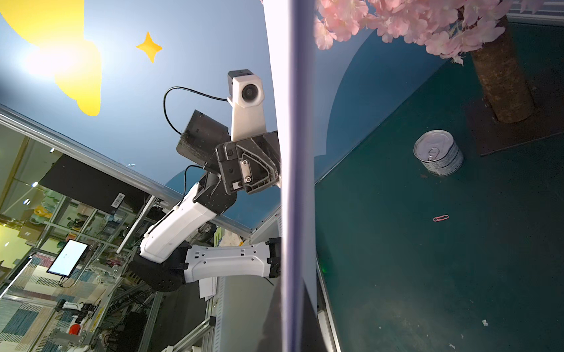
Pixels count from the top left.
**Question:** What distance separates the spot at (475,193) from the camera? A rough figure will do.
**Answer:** 44cm

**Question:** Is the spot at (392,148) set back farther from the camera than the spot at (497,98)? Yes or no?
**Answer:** yes

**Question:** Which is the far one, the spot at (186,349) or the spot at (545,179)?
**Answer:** the spot at (186,349)

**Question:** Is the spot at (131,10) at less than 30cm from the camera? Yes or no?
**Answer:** no

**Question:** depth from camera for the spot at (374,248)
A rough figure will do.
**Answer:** 54cm

